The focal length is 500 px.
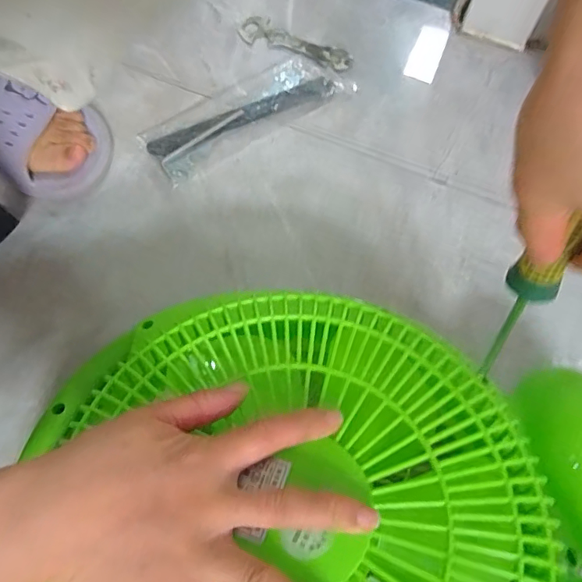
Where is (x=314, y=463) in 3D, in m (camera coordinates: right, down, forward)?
(0.012, 0.090, 0.258)

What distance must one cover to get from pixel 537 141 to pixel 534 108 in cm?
1.2

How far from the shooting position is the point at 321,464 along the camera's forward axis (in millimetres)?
258

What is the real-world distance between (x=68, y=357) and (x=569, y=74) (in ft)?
1.348

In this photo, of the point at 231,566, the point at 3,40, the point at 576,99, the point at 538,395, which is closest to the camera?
the point at 576,99

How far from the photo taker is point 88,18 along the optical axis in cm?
23.7

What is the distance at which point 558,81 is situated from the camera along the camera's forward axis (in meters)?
0.161

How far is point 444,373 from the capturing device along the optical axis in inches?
11.11

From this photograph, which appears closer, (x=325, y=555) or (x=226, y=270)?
(x=325, y=555)

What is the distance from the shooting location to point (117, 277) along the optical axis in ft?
1.505

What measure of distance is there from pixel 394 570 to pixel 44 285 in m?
0.375

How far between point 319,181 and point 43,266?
273 millimetres

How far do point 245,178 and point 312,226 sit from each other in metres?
0.083

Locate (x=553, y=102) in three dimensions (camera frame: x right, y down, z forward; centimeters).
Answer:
(8.7, -6.3, 16.5)

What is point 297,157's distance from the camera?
0.502 m

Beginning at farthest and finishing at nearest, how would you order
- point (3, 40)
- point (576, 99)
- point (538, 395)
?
point (538, 395) > point (3, 40) > point (576, 99)

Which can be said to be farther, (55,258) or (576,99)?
(55,258)

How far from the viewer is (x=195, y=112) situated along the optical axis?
51.0 centimetres

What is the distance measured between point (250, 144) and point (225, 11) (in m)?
0.184

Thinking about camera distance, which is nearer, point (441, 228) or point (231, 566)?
point (231, 566)

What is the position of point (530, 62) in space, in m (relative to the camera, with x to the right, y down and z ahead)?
(0.260, -0.249, 0.540)

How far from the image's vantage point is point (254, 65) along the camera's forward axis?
1.753 ft

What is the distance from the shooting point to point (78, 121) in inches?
19.09
